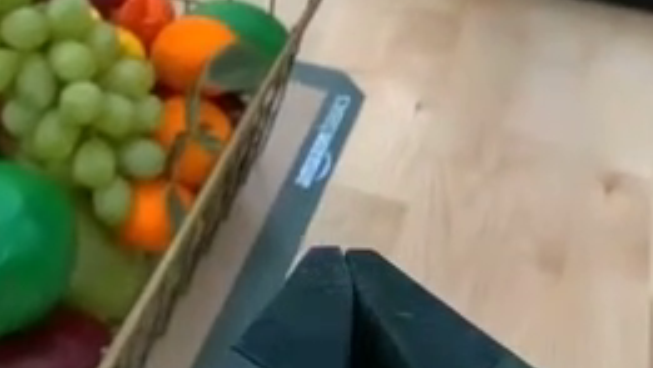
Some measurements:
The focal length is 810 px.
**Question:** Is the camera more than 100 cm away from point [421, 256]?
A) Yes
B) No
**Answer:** B

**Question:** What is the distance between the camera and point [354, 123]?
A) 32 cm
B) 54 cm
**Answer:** B

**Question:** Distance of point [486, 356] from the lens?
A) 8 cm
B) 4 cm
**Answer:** A

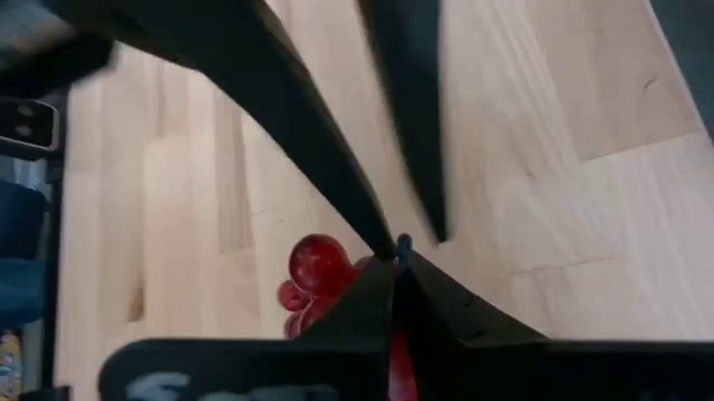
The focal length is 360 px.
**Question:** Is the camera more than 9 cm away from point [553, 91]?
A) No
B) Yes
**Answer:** B

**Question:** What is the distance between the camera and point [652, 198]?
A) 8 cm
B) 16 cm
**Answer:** B

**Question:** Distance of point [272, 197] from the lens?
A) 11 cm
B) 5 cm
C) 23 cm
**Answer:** C

